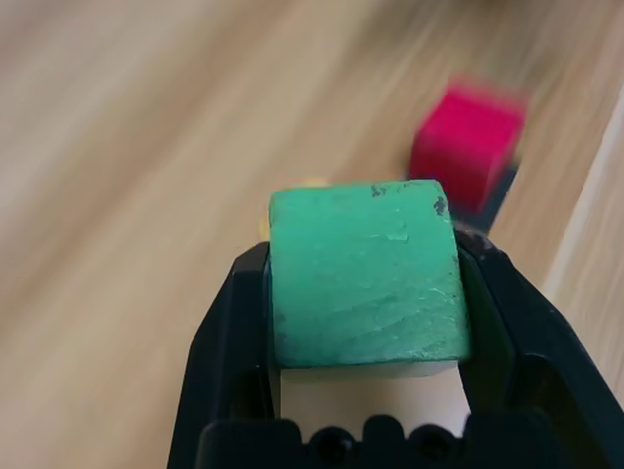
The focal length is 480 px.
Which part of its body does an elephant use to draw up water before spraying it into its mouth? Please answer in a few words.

Its trunk

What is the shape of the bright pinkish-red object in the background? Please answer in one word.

Cube

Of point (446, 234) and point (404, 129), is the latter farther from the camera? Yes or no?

yes

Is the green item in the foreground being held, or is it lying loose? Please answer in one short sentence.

The green item is being held.

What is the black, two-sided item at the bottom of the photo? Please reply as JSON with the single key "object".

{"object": "gripper"}

